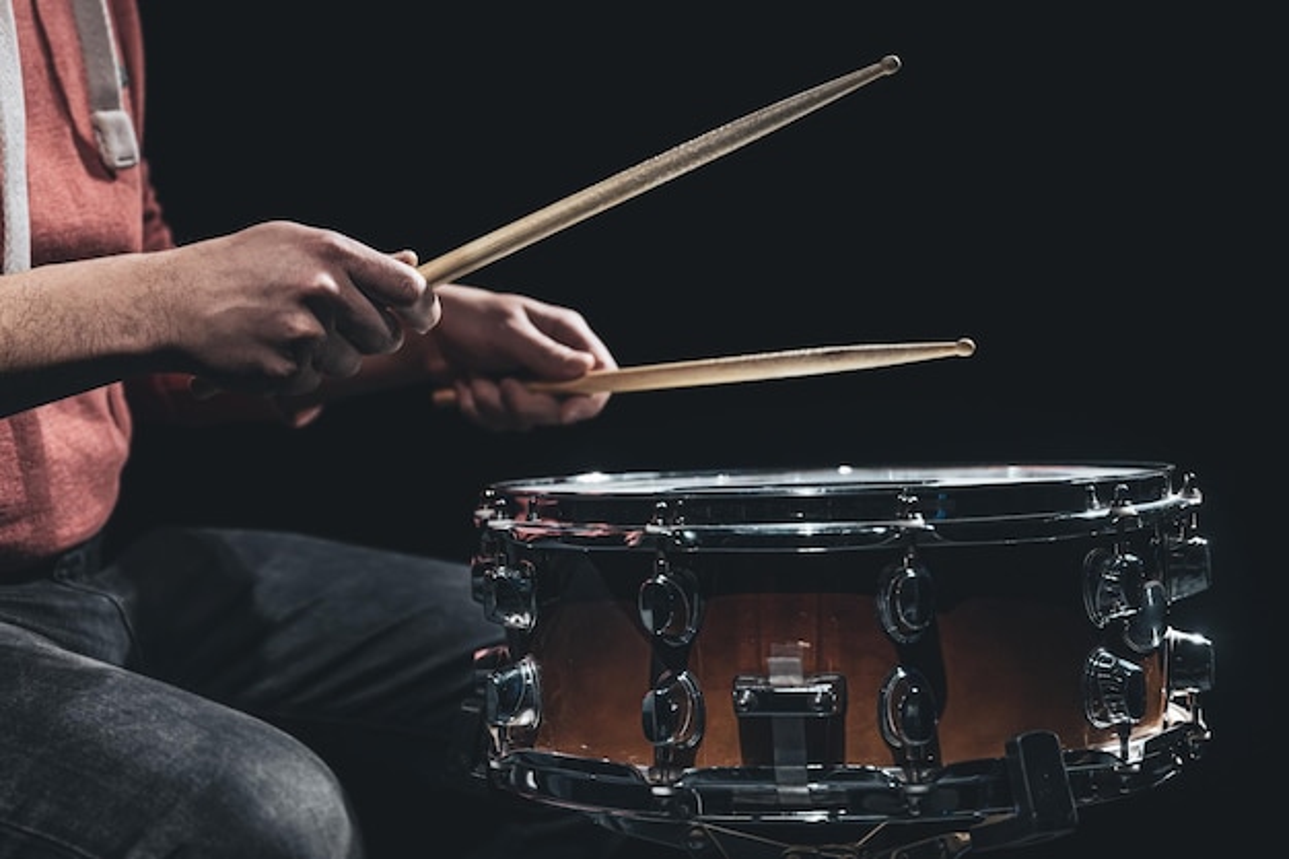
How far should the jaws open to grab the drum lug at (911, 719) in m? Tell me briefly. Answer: Somewhere near 0.03 m.
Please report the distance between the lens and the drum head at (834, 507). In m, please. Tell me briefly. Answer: Estimated at 1.27 m.
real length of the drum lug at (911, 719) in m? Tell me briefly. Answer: Roughly 0.06 m at its longest.
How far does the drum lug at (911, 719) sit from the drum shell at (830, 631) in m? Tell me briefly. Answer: Roughly 0.06 m.
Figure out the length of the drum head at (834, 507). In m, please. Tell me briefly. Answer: I'd put the drum head at (834, 507) at 0.37 m.
